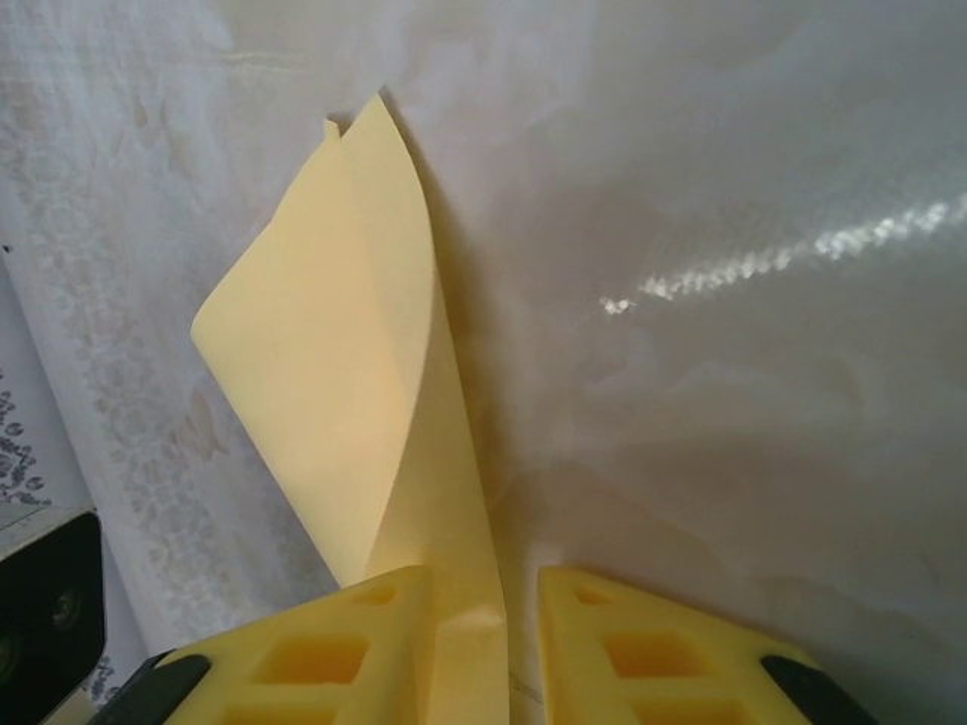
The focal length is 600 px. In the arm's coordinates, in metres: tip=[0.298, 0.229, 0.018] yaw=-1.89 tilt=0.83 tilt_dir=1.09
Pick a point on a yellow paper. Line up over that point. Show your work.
Yellow paper: pixel (324, 340)
Going straight down, the gripper lands at: (530, 566)
Gap right in the image ≈ -0.050 m
Gap up in the image ≈ 0.030 m
Image right, in the arm's axes = (cos(yaw), sin(yaw)) = (cos(-1.89), sin(-1.89)) = (-0.314, -0.949)
Image up, in the arm's axes = (-sin(yaw), cos(yaw)) = (0.949, -0.314)
Move = gap right · image right + gap up · image up = -0.050 · (-0.314, -0.949) + 0.030 · (0.949, -0.314) = (0.044, 0.038) m
New position = tip + move = (0.298, 0.229) + (0.044, 0.038) = (0.342, 0.267) m
Distance to move = √(0.044² + 0.038²) = 0.058 m
Already lined up (within 0.02 m)? 0.058 ≥ 0.02, so no
